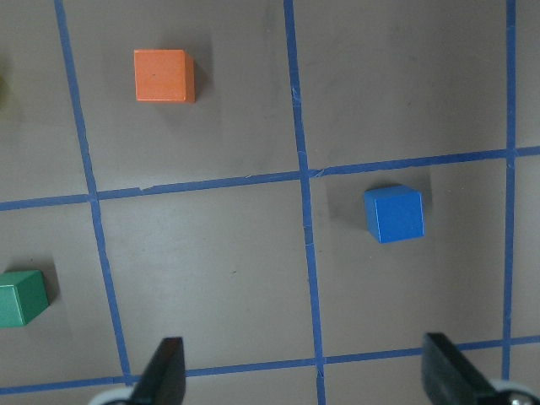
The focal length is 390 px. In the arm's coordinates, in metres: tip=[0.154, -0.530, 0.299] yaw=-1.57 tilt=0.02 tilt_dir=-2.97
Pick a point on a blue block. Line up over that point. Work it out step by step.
Blue block: pixel (394, 215)
Where the gripper would land: (281, 219)
Gap right in the picture: about 0.116 m
Gap up in the picture: about 0.009 m
Picture right, in the arm's axes = (cos(yaw), sin(yaw)) = (cos(-1.57), sin(-1.57)) = (0.001, -1.000)
Picture up, in the arm's axes = (-sin(yaw), cos(yaw)) = (1.000, 0.001)
Move = gap right * picture right + gap up * picture up = 0.116 * (0.001, -1.000) + 0.009 * (1.000, 0.001) = (0.009, -0.116) m
Target = tip + move = (0.154, -0.530) + (0.009, -0.116) = (0.163, -0.646) m
Distance to move = sqrt(0.009^2 + (-0.116)^2) = 0.116 m
Lined up before the move (within 0.02 m)? 0.116 >= 0.02, so no
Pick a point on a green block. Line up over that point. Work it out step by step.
Green block: pixel (23, 295)
Where the gripper would land: (281, 219)
Gap right in the picture: about -0.289 m
Gap up in the picture: about -0.073 m
Picture right, in the arm's axes = (cos(yaw), sin(yaw)) = (cos(-1.57), sin(-1.57)) = (0.001, -1.000)
Picture up, in the arm's axes = (-sin(yaw), cos(yaw)) = (1.000, 0.001)
Move = gap right * picture right + gap up * picture up = -0.289 * (0.001, -1.000) + (-0.073) * (1.000, 0.001) = (-0.073, 0.289) m
Target = tip + move = (0.154, -0.530) + (-0.073, 0.289) = (0.081, -0.241) m
Distance to move = sqrt((-0.073)^2 + 0.289^2) = 0.298 m
Lined up before the move (within 0.02 m)? 0.298 >= 0.02, so no
